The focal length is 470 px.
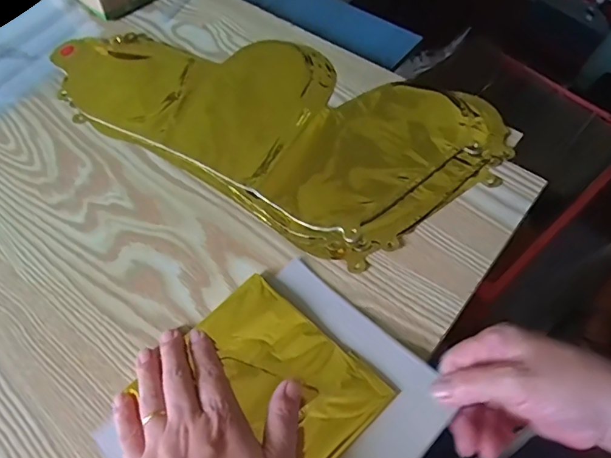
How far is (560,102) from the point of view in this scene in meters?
0.878

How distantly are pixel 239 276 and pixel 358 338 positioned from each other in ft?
0.358

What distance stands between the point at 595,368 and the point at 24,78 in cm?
60.1

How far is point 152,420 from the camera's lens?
298mm

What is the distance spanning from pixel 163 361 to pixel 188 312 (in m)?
0.049

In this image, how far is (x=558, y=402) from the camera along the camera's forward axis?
10.85 inches

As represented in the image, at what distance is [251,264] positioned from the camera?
392 millimetres

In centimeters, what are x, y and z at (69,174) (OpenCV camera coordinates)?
(-22.6, -5.2, 44.8)

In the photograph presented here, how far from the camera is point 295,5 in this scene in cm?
61.9

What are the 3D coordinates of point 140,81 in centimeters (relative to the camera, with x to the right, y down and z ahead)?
(-17.9, -16.1, 51.0)

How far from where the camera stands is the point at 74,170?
1.479ft

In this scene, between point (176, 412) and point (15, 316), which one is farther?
point (15, 316)

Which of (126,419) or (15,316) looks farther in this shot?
(15,316)

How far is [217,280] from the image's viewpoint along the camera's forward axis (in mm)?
383

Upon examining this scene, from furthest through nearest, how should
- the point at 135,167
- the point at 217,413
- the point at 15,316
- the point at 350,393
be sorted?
the point at 135,167
the point at 15,316
the point at 350,393
the point at 217,413

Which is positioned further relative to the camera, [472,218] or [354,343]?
[472,218]

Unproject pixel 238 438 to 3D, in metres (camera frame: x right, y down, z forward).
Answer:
(-0.040, 0.123, 0.275)

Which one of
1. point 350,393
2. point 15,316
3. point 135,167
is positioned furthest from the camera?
point 135,167

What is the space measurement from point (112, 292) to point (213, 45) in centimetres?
32.1

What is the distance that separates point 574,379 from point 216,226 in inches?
11.33

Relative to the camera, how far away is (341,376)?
32.7 centimetres

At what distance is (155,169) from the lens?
450 millimetres

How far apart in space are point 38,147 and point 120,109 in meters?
0.088
